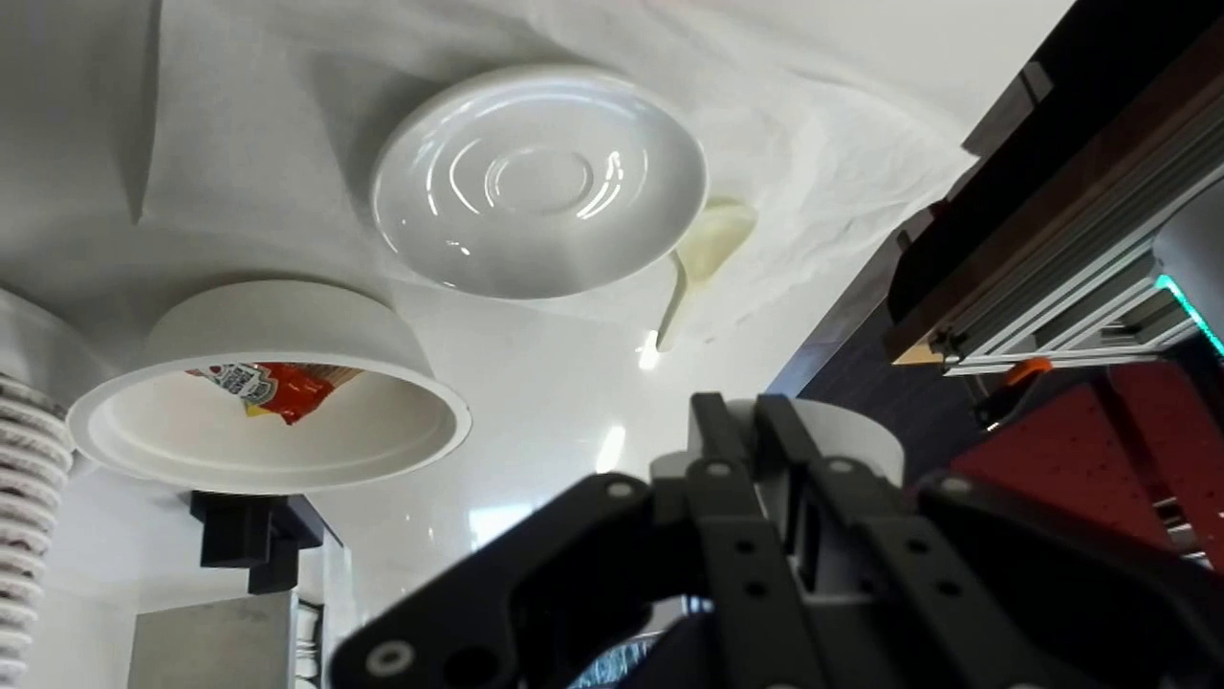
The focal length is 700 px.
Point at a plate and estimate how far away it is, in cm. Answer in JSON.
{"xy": [537, 192], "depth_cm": 25.8}
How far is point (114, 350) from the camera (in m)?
0.304
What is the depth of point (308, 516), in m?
0.544
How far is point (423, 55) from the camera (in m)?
0.206
